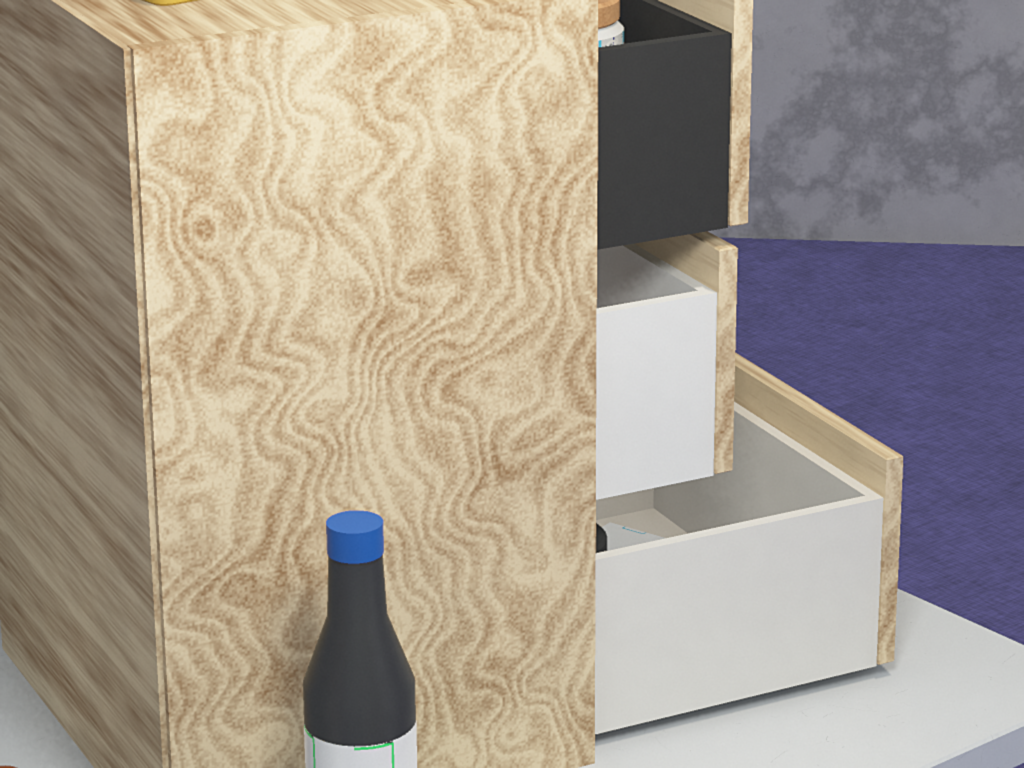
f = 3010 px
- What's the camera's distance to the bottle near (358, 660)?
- roughly 158 cm
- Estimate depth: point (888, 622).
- roughly 189 cm
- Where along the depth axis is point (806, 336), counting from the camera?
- roughly 428 cm
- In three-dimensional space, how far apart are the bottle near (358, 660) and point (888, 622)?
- roughly 45 cm
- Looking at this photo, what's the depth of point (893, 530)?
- roughly 187 cm
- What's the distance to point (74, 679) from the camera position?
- roughly 181 cm
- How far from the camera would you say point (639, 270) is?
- roughly 182 cm
